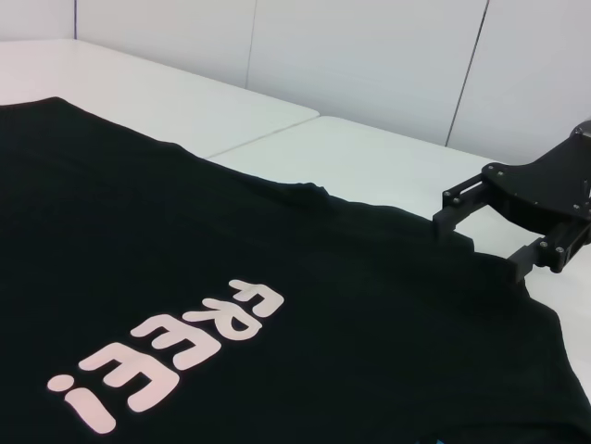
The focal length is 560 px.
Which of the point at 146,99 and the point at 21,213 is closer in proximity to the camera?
the point at 21,213

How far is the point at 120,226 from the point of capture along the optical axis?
474 mm

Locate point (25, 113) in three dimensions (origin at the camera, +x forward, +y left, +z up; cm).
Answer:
(68.3, 32.4, 13.0)

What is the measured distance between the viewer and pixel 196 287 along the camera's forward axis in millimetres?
410

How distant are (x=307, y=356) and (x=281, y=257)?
125 millimetres

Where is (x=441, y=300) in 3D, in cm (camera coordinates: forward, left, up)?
(44.6, -11.4, -6.2)

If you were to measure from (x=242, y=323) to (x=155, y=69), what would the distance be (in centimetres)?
74.1

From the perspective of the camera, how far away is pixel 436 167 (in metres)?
0.769

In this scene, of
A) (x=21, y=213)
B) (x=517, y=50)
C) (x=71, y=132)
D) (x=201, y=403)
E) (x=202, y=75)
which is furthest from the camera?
(x=202, y=75)

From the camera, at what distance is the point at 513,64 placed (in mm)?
815

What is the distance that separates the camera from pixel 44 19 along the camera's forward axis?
3.429 feet

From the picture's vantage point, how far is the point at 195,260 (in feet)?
1.461

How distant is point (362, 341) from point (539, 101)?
0.586 m

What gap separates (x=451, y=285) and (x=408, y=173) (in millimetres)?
284

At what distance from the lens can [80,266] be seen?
0.412 meters

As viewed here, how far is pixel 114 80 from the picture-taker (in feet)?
2.937

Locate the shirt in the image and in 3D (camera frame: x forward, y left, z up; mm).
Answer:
(232, 279), at (428, 48, -44)

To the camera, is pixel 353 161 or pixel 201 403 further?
pixel 353 161
